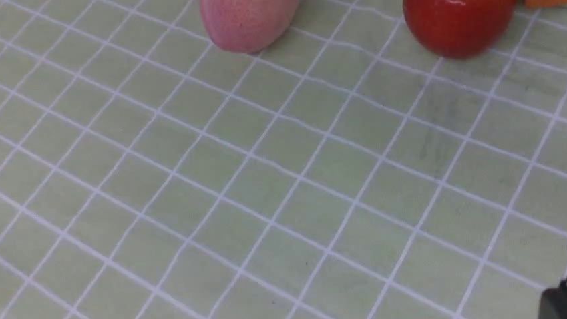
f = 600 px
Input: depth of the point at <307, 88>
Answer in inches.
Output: 19 inches
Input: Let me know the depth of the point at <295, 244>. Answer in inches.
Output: 16 inches
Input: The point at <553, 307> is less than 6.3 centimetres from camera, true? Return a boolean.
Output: false
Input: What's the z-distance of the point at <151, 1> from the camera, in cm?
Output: 58 centimetres
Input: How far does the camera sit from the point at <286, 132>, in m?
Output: 0.46 metres
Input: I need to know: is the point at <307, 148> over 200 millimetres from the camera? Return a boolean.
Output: true
